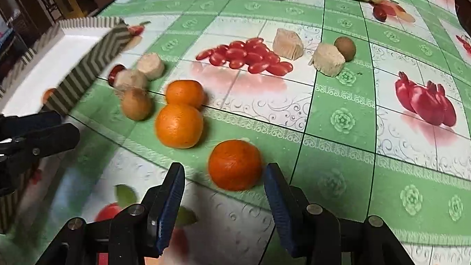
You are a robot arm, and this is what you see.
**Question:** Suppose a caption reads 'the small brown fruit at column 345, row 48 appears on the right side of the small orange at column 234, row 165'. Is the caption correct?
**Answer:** yes

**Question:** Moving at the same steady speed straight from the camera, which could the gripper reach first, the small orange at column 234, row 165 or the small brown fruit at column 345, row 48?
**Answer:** the small orange

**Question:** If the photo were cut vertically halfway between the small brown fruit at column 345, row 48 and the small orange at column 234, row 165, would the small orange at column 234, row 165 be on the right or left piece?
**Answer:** left

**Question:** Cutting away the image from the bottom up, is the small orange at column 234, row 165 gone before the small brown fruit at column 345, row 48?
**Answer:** yes

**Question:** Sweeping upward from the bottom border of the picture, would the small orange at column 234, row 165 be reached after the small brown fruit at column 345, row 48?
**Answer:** no

